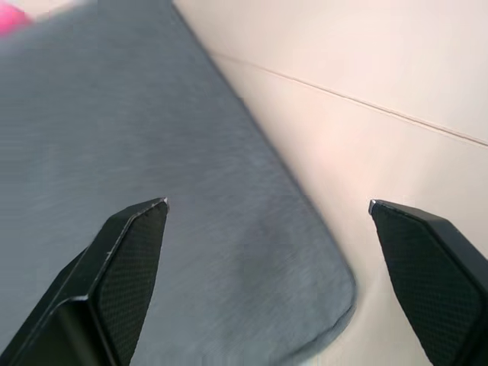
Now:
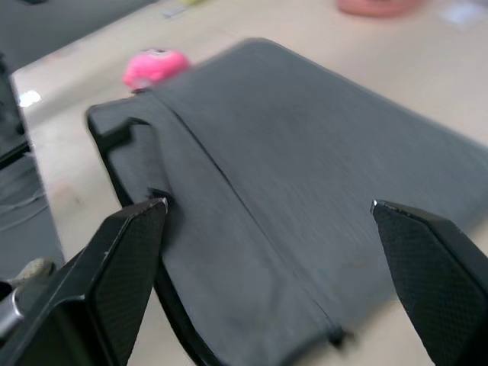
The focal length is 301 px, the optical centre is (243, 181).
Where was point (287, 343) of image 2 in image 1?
out of view
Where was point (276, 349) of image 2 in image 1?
out of view
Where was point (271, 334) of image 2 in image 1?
out of view
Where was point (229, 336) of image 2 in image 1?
out of view
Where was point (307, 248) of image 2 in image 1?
hidden
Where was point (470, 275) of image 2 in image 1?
on the gripper
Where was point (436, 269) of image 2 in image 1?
on the gripper
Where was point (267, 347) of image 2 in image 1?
out of view
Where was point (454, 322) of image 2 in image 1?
on the gripper
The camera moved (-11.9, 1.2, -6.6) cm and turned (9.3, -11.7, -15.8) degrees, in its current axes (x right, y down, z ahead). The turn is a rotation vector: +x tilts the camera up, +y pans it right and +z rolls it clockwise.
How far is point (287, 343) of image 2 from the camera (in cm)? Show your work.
Match in image 1: out of view, so can't triangulate
Estimated depth ≈ 18.6 cm
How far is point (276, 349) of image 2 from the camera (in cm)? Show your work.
Match in image 1: out of view, so can't triangulate
Estimated depth ≈ 18.5 cm
